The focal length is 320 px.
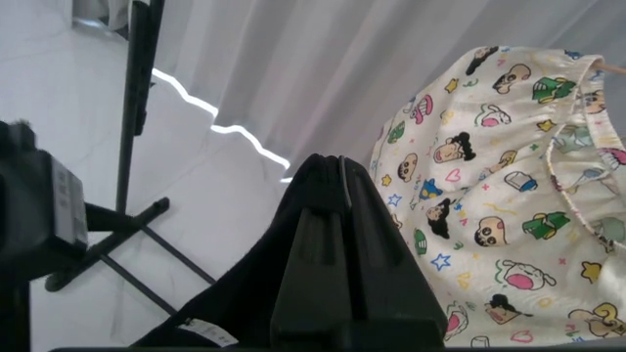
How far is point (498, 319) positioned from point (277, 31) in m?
1.164

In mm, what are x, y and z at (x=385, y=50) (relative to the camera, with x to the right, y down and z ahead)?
(261, -435, 1097)

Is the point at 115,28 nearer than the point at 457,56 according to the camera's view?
No

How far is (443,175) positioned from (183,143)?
1.154m

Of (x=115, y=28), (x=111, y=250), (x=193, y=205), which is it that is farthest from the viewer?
(x=115, y=28)

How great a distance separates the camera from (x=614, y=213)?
319mm

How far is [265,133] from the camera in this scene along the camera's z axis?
1.508 meters

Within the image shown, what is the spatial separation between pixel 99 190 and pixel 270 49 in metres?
0.808

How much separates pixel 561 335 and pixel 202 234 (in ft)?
3.350

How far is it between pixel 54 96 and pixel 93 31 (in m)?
0.498

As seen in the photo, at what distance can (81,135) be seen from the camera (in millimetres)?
1138

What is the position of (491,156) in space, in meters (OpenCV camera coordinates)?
(0.242, -0.025, 0.421)

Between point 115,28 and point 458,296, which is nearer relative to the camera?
point 458,296

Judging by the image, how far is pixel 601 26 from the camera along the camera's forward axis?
85.0 cm

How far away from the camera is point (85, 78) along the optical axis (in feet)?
4.275

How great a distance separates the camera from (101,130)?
1.190 m

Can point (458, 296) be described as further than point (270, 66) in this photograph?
No

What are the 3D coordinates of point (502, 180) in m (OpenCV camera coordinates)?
(0.238, 0.006, 0.390)

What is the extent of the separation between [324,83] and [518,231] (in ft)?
3.278

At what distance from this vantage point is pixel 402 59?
1093mm

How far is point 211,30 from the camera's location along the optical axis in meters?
1.304

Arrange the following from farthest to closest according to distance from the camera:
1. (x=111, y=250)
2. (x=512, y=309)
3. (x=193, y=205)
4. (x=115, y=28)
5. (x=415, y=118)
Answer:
(x=115, y=28) > (x=193, y=205) > (x=111, y=250) > (x=415, y=118) > (x=512, y=309)

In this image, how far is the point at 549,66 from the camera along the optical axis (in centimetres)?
38.2
